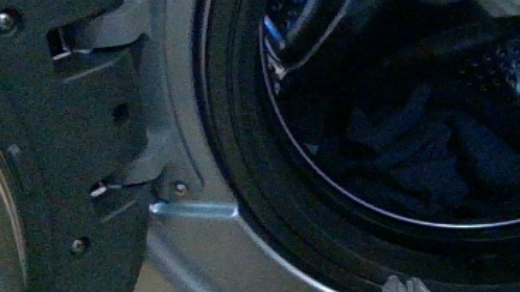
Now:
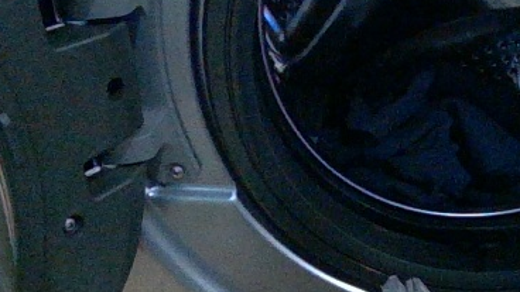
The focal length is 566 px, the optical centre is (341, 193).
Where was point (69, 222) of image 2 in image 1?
[77, 243]
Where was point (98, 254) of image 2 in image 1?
[104, 273]
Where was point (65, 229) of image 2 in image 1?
[73, 250]
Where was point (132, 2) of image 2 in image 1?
[136, 29]
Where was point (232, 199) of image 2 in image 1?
[234, 215]
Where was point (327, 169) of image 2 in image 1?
[327, 182]
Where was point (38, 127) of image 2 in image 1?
[47, 155]
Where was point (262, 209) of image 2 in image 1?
[262, 223]
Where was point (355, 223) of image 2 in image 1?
[354, 236]
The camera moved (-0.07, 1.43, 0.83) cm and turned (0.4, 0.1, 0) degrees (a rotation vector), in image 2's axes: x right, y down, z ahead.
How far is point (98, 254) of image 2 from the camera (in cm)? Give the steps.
In image 1: (104, 273)
Lens distortion: small
Without the rotation = (104, 273) rotated by (-0.4, -0.1, 0) degrees = (103, 277)
Disparity in y = 277 − 254 = 23 px
Pixels from centre = 277 − 193 = 84 px
Depth = (focal length × move down − pixels from centre × move ahead) ÷ disparity = (566 × 1.43 − 84 × 0.83) ÷ 23 = (809.38 − 69.72) ÷ 23 = 739.66 ÷ 23 = 32.2 cm
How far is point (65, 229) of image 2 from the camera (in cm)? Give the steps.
In image 1: (73, 250)
Lens distortion: small
Without the rotation = (73, 250) rotated by (-0.4, -0.1, 0) degrees = (72, 254)
Disparity in y = 254 − 229 = 25 px
Pixels from centre = 254 − 193 = 61 px
Depth = (focal length × move down − pixels from centre × move ahead) ÷ disparity = (566 × 1.43 − 61 × 0.83) ÷ 25 = (809.38 − 50.63) ÷ 25 = 758.75 ÷ 25 = 30.4 cm
